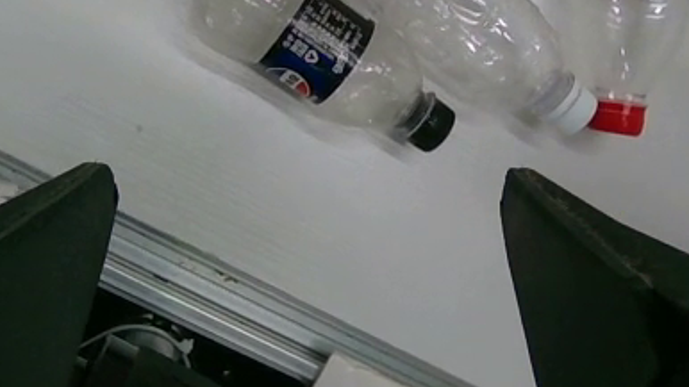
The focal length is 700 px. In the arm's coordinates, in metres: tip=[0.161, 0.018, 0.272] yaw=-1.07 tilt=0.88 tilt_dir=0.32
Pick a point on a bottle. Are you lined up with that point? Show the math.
Bottle: pixel (265, 15)
Going straight down, the gripper lands at: (225, 118)
Error right in the picture ≈ 0.016 m
Error up in the picture ≈ 0.054 m
Picture right, in the arm's axes = (cos(yaw), sin(yaw)) = (cos(-1.07), sin(-1.07)) = (0.480, -0.877)
Picture up, in the arm's axes = (-sin(yaw), cos(yaw)) = (0.877, 0.480)
Move = error right × picture right + error up × picture up = 0.016 × (0.480, -0.877) + 0.054 × (0.877, 0.480) = (0.055, 0.012) m
Target = tip + move = (0.161, 0.018) + (0.055, 0.012) = (0.216, 0.030) m
Distance to move = √(0.055² + 0.012²) = 0.056 m
Lined up (within 0.02 m)? 0.056 ≥ 0.02, so no
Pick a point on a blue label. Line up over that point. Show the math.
Blue label: pixel (325, 38)
Going straight down, the gripper lands at: (225, 118)
Error right in the picture ≈ 0.046 m
Error up in the picture ≈ 0.043 m
Picture right, in the arm's axes = (cos(yaw), sin(yaw)) = (cos(-1.07), sin(-1.07)) = (0.480, -0.877)
Picture up, in the arm's axes = (-sin(yaw), cos(yaw)) = (0.877, 0.480)
Move = error right × picture right + error up × picture up = 0.046 × (0.480, -0.877) + 0.043 × (0.877, 0.480) = (0.060, -0.020) m
Target = tip + move = (0.161, 0.018) + (0.060, -0.020) = (0.221, -0.002) m
Distance to move = √(0.060² + (-0.020)²) = 0.063 m
Lined up before the move (within 0.02 m)? 0.063 ≥ 0.02, so no
